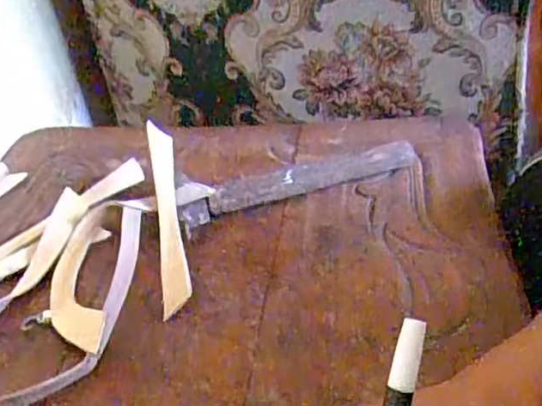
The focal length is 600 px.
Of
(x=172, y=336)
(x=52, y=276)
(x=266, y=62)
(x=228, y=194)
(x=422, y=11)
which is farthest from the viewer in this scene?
(x=266, y=62)

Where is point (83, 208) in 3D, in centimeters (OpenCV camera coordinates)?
(-14.4, 0.4, 48.3)

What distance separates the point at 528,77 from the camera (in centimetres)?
56.7

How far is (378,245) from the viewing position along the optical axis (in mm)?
441

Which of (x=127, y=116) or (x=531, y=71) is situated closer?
(x=531, y=71)

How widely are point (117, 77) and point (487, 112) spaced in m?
0.418

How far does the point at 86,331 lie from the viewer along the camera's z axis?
38.0 cm

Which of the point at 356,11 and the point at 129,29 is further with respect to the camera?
the point at 129,29

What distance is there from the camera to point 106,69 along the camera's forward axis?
0.721 m

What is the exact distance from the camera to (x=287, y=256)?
43.8 cm

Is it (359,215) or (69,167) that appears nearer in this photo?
(359,215)

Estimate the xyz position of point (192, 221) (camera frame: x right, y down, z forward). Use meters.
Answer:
(-0.060, 0.015, 0.478)

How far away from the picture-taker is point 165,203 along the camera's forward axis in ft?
1.515

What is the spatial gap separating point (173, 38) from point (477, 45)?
0.994ft

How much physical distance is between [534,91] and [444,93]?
87mm

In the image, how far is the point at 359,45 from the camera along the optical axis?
1.905ft

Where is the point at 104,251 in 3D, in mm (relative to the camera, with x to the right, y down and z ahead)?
(-125, 36, 470)

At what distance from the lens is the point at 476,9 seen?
1.768ft

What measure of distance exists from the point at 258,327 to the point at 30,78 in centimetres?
51.6

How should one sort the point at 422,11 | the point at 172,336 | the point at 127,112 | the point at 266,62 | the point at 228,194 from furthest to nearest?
the point at 127,112 → the point at 266,62 → the point at 422,11 → the point at 228,194 → the point at 172,336

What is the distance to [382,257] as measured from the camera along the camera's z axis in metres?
0.430

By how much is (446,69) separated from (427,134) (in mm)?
68

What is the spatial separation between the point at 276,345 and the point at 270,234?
107 millimetres
